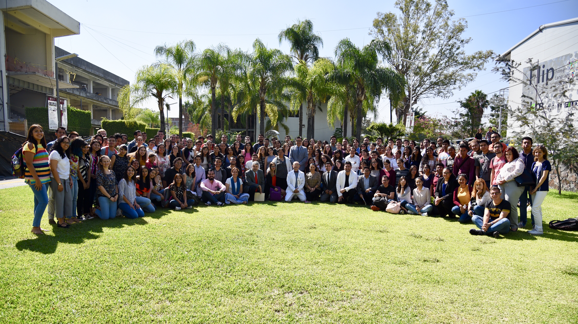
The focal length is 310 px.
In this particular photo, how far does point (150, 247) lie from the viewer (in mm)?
5027

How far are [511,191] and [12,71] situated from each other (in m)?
32.6

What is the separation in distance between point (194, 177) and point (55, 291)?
550 centimetres

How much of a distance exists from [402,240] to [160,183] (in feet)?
20.4

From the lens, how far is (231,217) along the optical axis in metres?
7.25

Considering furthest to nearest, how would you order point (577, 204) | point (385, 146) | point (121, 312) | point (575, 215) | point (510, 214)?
point (385, 146) → point (577, 204) → point (575, 215) → point (510, 214) → point (121, 312)

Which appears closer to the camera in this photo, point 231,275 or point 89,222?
point 231,275

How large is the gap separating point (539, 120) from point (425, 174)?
7.73 meters

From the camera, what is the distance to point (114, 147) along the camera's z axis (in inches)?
315

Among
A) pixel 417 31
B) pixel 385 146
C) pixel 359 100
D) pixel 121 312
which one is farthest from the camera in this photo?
pixel 417 31

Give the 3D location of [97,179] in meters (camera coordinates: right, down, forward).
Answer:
(-4.07, 0.38, 6.67)

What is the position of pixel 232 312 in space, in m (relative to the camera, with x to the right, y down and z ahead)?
(-0.59, 1.57, 3.27)

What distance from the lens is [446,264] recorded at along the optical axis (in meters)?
4.60

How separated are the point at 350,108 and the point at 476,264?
19342 mm

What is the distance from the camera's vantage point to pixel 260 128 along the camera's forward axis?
24.9m

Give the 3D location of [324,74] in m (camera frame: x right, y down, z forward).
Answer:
(2.23, -5.54, 19.78)

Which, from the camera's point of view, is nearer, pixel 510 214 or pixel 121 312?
pixel 121 312

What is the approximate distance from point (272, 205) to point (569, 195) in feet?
35.5

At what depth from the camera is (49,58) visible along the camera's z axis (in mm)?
27188

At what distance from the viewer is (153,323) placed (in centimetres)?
307

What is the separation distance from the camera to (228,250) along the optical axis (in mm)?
4984

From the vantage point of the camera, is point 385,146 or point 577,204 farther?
point 385,146

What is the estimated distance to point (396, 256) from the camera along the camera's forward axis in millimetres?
4871
